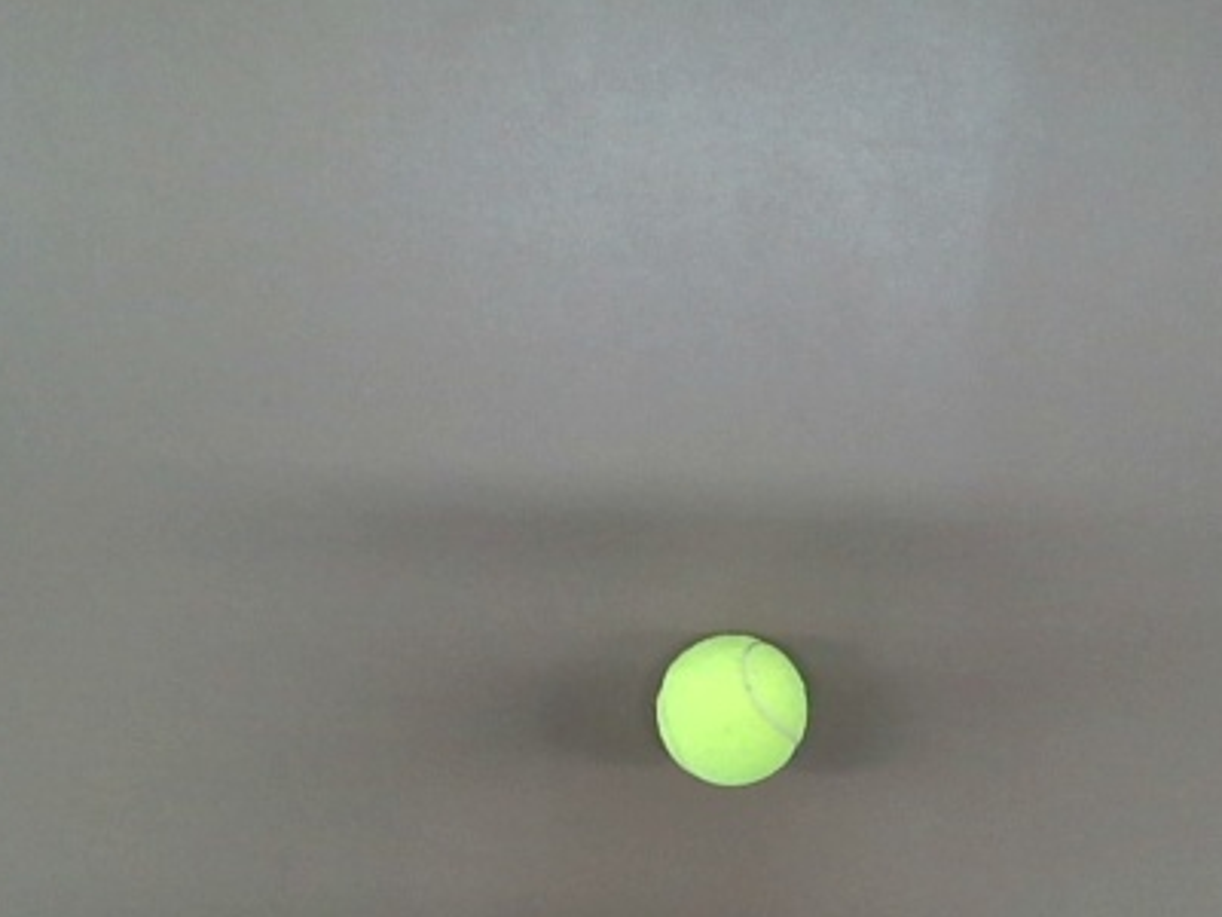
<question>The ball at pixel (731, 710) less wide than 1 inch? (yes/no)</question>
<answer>no</answer>
